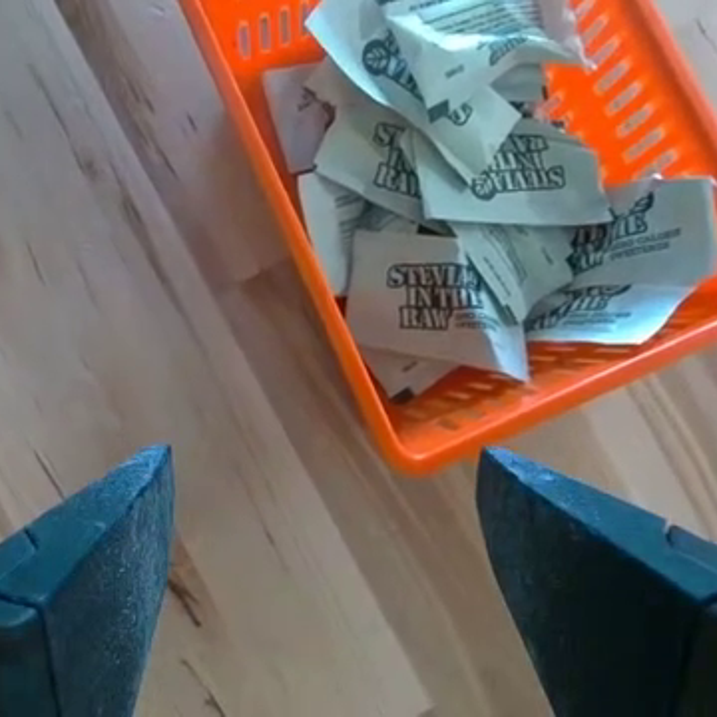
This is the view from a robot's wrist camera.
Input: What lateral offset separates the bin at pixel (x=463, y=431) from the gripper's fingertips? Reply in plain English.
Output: The left-right offset of the bin at pixel (x=463, y=431) with respect to the end effector is 3.5 centimetres right.
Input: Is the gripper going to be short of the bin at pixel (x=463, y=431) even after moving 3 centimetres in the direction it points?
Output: Yep.
